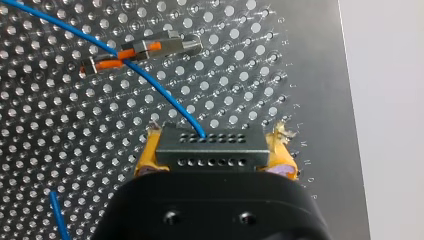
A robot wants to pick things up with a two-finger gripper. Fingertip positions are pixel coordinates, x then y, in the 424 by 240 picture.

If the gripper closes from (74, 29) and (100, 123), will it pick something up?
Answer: No

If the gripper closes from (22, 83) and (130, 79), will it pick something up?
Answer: No

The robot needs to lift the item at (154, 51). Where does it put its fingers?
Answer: [[89, 79], [208, 28]]

